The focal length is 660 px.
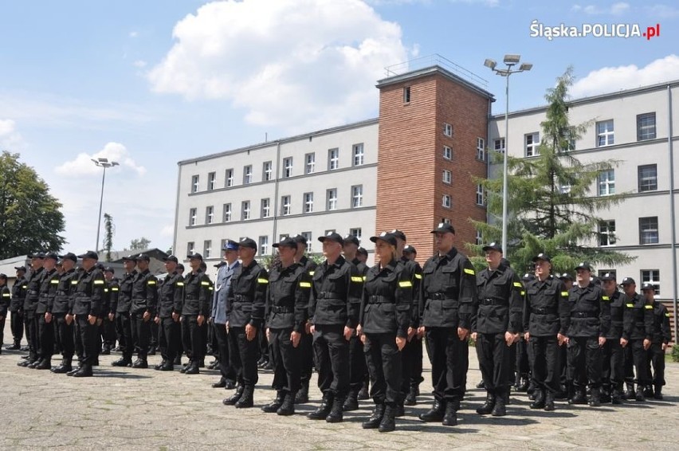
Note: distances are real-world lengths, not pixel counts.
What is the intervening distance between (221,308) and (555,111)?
2259 cm

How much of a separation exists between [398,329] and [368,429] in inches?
43.8

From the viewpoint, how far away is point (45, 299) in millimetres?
12250

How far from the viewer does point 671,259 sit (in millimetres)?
31844

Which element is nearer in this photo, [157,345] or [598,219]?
[157,345]

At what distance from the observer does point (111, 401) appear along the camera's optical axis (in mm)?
8352

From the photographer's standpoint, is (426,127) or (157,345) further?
(426,127)

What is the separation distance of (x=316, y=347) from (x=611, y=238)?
2617 cm

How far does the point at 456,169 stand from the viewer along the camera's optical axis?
38219 millimetres

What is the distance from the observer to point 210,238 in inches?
1989

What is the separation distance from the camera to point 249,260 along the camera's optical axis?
903 centimetres

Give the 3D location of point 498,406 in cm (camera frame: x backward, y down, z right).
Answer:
(-830, 229, 201)

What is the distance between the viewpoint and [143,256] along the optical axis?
536 inches

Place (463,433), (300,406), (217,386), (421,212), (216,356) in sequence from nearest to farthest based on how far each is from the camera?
(463,433), (300,406), (217,386), (216,356), (421,212)

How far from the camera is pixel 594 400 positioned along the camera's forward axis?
9.82 metres

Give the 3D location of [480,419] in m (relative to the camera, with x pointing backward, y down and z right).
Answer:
(-8.02, 2.37, 1.72)

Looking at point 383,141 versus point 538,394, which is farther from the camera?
point 383,141

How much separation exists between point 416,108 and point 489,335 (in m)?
30.3

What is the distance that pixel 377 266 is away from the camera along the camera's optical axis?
7574mm

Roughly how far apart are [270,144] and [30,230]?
24888mm

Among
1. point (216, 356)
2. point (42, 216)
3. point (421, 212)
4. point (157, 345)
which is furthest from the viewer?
point (42, 216)

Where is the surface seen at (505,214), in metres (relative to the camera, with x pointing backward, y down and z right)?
(-26.58, -0.44, 6.73)

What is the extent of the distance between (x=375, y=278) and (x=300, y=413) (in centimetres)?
198
